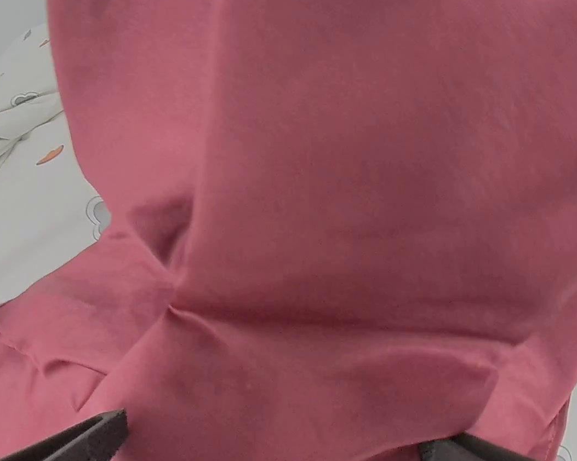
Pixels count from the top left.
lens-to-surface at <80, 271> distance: 150 millimeters.
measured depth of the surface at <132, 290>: 139 millimeters.
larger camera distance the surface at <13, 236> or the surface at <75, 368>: The surface at <13, 236>.
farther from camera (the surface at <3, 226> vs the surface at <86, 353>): The surface at <3, 226>.
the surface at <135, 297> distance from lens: 135 millimeters.
